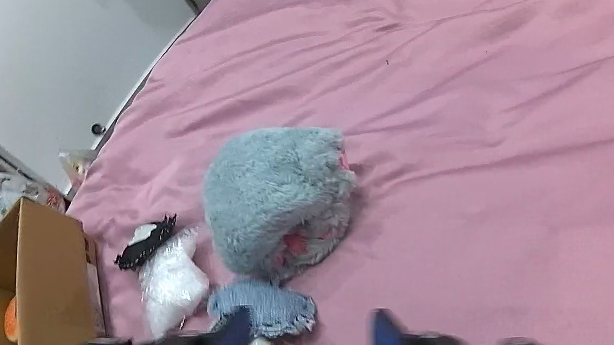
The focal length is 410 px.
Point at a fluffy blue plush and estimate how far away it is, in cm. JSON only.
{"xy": [273, 183], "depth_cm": 20.8}
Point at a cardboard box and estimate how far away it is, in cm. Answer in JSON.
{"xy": [31, 256], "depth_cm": 27.3}
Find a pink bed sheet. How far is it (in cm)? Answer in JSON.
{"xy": [529, 98], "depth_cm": 23.4}
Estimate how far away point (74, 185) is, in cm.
117.6
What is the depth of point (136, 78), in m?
1.360
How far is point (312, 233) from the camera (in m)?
0.232
